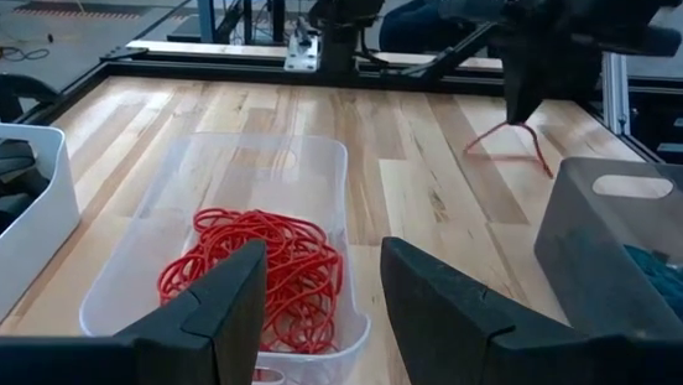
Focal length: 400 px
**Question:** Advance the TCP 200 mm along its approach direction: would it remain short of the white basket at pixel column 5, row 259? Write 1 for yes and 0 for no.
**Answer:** 0

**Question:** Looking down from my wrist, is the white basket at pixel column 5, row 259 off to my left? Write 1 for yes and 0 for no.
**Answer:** 1

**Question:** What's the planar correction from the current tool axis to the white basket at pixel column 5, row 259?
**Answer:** left: 202 mm, down: 79 mm

